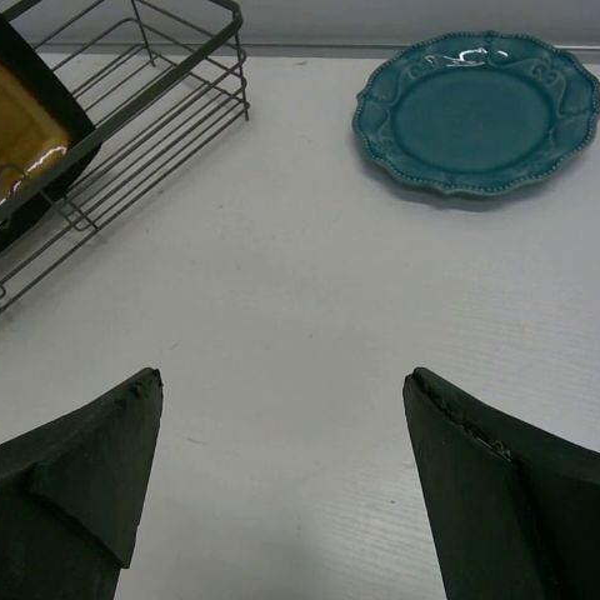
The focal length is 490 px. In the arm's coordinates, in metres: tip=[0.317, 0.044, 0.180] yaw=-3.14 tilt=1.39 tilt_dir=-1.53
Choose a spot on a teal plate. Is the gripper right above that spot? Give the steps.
Teal plate: pixel (470, 113)
Where the gripper would land: (350, 494)
Error right in the picture ~ 0.133 m
Error up in the picture ~ 0.313 m
Picture right, in the arm's axes = (cos(yaw), sin(yaw)) = (cos(-3.14), sin(-3.14)) = (-1.000, -0.002)
Picture up, in the arm's axes = (-sin(yaw), cos(yaw)) = (0.002, -1.000)
Move = error right * picture right + error up * picture up = 0.133 * (-1.000, -0.002) + 0.313 * (0.002, -1.000) = (-0.132, -0.313) m
Goal = tip + move = (0.317, 0.044) + (-0.132, -0.313) = (0.185, -0.269) m
Length of the move = sqrt((-0.132)**2 + (-0.313)**2) = 0.340 m
Lined up (within 0.02 m)? 0.340 >= 0.02, so no
